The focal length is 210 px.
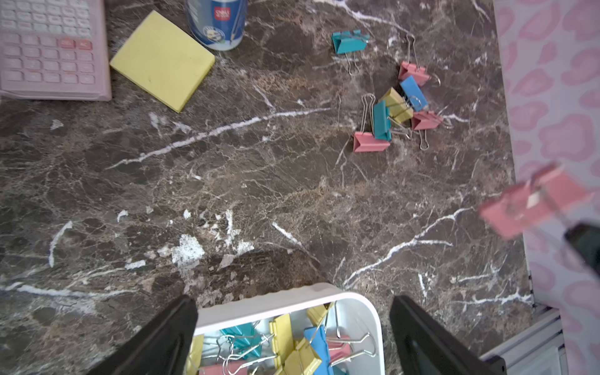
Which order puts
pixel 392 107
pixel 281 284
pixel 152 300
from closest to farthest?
pixel 152 300, pixel 281 284, pixel 392 107

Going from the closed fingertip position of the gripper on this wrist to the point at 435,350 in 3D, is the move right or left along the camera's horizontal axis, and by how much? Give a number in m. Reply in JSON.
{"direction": "right", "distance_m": 0.047}

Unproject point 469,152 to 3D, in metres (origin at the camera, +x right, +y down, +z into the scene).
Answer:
(0.337, -0.062, 0.400)

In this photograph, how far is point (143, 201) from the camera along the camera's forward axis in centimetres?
22.7

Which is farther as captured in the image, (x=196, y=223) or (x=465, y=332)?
(x=465, y=332)

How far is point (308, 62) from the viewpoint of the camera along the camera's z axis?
299mm

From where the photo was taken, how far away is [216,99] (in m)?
0.257

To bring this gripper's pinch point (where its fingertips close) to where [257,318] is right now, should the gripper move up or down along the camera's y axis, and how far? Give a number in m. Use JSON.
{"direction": "down", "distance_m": 0.064}

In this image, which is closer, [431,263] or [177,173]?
[177,173]

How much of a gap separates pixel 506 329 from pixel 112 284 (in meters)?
0.654

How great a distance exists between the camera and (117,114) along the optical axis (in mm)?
224

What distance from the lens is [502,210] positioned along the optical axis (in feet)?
0.520

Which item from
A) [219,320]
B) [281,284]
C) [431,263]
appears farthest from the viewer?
[431,263]

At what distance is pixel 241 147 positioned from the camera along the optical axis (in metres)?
0.263

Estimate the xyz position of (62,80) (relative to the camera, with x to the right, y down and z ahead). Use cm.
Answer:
(-21.8, -9.5, 19.8)

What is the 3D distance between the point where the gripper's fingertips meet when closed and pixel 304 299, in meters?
0.140

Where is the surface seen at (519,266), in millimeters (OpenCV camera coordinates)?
(468, 154, 433)

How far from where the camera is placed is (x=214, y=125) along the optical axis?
25.4cm

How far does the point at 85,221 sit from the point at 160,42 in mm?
193

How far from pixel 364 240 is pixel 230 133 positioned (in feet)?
0.775

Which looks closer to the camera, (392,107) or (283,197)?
(283,197)

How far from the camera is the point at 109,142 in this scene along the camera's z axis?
220 millimetres

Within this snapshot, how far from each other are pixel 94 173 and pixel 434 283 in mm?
492

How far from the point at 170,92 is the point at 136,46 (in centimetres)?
5.4

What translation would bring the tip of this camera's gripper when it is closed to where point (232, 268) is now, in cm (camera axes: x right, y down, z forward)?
(-7.3, 4.1, 15.8)

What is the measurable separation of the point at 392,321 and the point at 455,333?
1.314ft

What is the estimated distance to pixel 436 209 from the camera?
1.197 feet
